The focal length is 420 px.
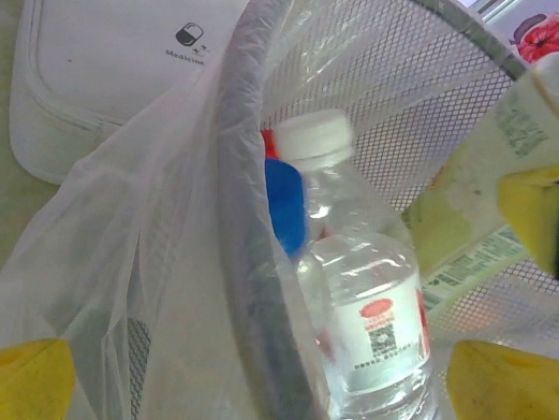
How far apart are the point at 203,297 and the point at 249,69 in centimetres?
4.7

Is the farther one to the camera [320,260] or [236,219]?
[320,260]

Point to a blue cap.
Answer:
[283, 203]

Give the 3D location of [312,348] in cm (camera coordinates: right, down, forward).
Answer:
(0.5, 2.1, 6.6)

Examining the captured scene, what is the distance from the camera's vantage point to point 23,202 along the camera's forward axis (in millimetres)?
312

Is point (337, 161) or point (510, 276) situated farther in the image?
point (510, 276)

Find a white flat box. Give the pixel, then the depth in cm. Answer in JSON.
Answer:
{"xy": [115, 63], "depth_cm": 30.6}

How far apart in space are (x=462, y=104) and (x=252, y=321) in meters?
0.212

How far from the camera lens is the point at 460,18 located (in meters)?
0.200

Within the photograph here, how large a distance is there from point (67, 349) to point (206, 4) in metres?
0.392

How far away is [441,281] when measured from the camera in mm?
231

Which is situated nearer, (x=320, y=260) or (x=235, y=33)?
(x=235, y=33)

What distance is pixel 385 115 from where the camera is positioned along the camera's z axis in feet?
0.767

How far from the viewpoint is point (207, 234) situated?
0.242ft

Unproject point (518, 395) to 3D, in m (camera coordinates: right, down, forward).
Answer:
(0.040, 0.031, 0.074)

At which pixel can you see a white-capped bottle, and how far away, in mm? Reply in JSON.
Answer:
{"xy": [362, 321], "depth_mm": 182}

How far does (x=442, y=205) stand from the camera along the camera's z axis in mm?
212

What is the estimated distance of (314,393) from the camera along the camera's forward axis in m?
0.061

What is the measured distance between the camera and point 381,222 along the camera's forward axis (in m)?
0.195

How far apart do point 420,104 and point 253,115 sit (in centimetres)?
17.8
